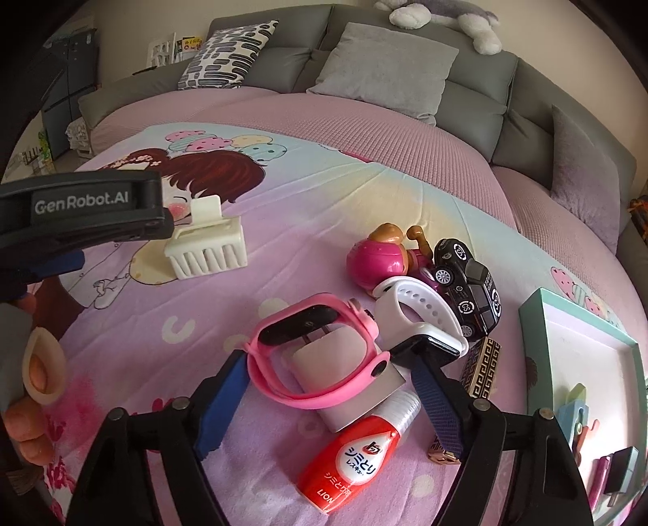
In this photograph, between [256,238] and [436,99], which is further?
[436,99]

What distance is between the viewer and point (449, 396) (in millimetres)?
75

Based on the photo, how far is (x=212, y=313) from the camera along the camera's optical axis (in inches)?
5.41

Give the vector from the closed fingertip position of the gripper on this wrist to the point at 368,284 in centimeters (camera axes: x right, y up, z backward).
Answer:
(2.3, 3.7, -1.8)

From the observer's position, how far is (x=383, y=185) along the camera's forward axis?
0.829ft

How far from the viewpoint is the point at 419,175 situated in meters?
0.338

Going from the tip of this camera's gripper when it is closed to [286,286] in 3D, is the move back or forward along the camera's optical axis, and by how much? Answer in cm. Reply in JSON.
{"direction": "forward", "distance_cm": 2.7}

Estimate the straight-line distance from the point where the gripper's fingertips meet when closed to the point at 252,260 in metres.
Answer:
0.083

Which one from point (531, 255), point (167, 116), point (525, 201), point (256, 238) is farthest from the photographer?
point (167, 116)

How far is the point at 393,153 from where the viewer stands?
0.353 m

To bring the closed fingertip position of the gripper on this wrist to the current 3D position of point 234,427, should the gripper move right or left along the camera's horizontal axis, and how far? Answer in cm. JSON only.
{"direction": "left", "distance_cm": 4.7}

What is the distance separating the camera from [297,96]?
1.775 ft

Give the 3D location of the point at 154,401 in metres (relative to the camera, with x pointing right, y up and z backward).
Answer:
(-0.092, -0.061, -0.097)

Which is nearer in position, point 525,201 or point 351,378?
point 351,378

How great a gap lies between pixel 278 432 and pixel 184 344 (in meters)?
0.071

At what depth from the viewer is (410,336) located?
11.2cm

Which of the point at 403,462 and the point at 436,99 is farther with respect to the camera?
the point at 436,99

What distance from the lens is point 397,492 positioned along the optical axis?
0.294ft

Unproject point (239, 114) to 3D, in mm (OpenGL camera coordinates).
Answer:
(-189, 363, -412)

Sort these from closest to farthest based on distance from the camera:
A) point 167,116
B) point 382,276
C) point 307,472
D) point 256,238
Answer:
point 307,472 < point 382,276 < point 256,238 < point 167,116

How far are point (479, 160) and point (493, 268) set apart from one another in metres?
0.512

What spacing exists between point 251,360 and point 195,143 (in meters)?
0.319

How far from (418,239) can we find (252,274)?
0.117 metres

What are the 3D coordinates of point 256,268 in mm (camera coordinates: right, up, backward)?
(-48, 11, -161)

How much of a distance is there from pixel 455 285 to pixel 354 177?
0.560ft

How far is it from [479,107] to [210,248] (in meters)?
0.939

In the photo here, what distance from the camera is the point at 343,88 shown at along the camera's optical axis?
56.9 centimetres
